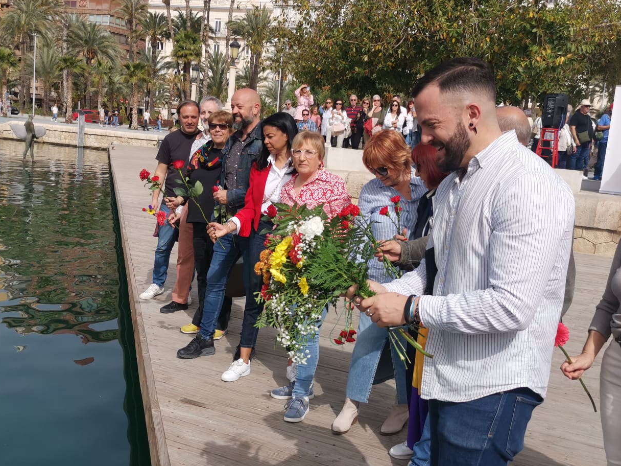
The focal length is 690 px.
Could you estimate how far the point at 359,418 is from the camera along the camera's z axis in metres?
4.91

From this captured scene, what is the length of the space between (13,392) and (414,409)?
4813mm

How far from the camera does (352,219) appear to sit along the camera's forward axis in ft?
9.77

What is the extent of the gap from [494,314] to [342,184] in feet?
9.32

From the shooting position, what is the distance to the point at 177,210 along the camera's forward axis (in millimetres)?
7183

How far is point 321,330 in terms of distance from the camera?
22.7 ft

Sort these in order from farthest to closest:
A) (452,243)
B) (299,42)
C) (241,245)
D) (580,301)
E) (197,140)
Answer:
1. (299,42)
2. (580,301)
3. (197,140)
4. (241,245)
5. (452,243)

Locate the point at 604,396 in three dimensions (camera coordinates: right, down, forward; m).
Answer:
(1.33, 0.74, 3.15)

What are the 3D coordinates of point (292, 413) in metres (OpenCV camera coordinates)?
(-0.12, 1.23, 4.69)

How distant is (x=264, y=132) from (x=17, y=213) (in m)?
12.6

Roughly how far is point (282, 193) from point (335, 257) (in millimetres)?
2483

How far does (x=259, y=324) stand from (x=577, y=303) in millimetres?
7247

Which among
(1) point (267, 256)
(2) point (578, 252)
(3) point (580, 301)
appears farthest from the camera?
(2) point (578, 252)

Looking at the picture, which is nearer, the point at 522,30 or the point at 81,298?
the point at 81,298

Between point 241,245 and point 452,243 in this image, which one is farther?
point 241,245

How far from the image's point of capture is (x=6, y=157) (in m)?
30.3

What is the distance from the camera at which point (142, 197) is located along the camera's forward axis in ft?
53.1

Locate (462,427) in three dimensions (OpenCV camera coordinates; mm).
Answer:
(490, 625, 2224)

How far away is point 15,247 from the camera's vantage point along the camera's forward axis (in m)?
12.7

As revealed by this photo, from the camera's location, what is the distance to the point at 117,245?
13.9m

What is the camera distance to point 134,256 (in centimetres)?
985

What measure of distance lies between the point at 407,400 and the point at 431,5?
1178 centimetres

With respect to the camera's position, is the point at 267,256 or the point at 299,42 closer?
the point at 267,256
